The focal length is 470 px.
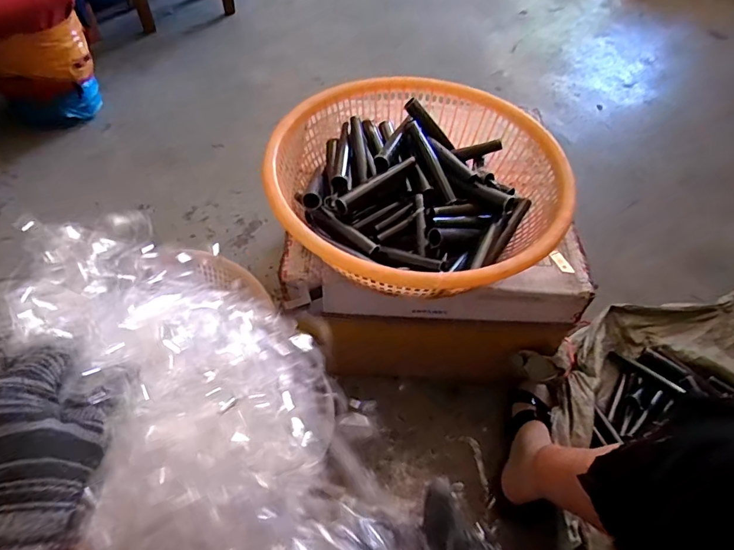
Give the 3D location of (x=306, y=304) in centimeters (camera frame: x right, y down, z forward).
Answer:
(-9.0, 4.4, 69.7)

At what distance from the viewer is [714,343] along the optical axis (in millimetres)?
958

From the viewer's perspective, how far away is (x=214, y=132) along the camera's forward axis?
1.31m

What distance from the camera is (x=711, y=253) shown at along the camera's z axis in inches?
41.30

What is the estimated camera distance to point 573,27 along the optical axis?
156.4 centimetres

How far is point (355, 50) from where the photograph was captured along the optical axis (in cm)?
159.3

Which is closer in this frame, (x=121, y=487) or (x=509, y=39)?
(x=121, y=487)

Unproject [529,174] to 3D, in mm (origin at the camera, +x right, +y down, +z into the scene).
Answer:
(242, -150, 706)

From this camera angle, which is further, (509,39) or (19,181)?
(509,39)

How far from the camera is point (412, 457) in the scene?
793mm

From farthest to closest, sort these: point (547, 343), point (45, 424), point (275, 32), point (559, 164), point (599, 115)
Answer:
point (275, 32)
point (599, 115)
point (547, 343)
point (559, 164)
point (45, 424)

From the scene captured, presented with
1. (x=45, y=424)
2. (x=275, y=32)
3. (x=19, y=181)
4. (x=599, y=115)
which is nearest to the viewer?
(x=45, y=424)

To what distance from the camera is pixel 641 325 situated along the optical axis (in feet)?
3.09

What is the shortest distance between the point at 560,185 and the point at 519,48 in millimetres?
1214

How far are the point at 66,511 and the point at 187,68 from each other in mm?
1495

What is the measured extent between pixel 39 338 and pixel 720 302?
1183 millimetres

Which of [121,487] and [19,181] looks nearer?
[121,487]

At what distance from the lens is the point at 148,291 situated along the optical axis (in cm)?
32.3

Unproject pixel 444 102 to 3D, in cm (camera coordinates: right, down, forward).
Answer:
(12.4, -27.7, 75.3)

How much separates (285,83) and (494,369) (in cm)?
99.6

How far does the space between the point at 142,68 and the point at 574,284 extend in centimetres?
142.3

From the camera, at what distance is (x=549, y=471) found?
621 millimetres

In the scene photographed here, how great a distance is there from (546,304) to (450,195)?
0.21m
